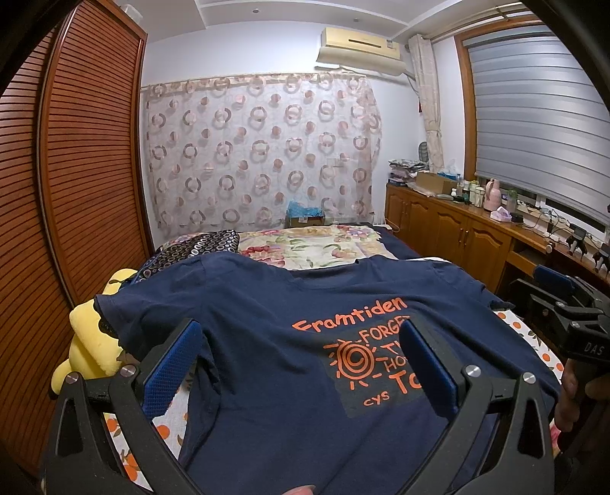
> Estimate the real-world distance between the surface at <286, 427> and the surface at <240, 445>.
0.050 meters
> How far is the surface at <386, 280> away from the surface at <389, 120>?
2.134 meters
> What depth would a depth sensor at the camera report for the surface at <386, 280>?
0.432 meters
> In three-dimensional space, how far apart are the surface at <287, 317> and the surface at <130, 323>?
0.225 meters
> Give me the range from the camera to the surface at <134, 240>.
1.013 meters
